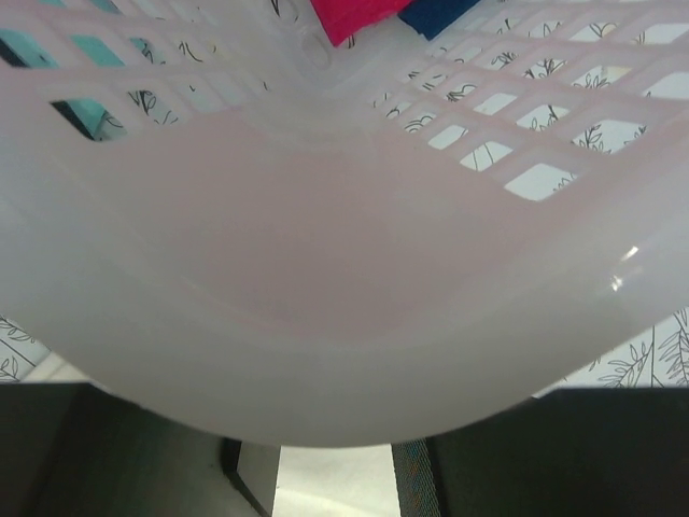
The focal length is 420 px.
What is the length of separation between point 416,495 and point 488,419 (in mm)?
36

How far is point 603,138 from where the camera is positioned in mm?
143

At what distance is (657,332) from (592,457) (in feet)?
0.575

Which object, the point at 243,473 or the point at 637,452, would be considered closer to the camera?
the point at 637,452

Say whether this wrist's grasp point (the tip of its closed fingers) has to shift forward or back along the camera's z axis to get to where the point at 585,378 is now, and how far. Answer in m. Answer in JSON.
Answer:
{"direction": "forward", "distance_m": 0.022}

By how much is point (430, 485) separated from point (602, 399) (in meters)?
0.039

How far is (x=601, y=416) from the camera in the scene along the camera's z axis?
1.25 inches

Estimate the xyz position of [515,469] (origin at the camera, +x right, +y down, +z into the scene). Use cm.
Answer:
(1.7, 2.0, 4.0)

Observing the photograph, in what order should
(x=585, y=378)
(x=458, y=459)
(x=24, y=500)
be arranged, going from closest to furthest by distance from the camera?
(x=24, y=500)
(x=458, y=459)
(x=585, y=378)

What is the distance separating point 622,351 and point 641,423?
0.547 ft

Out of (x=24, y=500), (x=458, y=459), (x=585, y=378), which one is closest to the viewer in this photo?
(x=24, y=500)

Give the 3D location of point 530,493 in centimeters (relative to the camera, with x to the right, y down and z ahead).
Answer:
(1.7, 2.0, 3.7)

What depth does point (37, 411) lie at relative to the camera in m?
0.032

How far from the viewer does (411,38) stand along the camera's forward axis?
0.134m

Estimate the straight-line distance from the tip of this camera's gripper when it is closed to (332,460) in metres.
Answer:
0.072

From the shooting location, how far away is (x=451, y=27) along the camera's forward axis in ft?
0.433

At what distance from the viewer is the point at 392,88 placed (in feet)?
0.459

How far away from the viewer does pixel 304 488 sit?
18.1 centimetres

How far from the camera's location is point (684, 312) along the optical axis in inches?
6.46

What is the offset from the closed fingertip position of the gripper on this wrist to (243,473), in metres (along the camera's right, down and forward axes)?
(-0.014, 0.018, -0.079)

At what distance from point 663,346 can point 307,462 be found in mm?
153

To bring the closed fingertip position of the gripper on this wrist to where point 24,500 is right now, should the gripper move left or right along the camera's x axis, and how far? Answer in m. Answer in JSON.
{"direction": "left", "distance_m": 0.020}

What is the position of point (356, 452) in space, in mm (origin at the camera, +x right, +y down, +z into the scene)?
(9, 80, 178)

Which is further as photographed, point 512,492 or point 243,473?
point 243,473

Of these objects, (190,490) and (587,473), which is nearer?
(587,473)

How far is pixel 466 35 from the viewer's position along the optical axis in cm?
13.3

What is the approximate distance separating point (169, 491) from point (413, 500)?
45mm
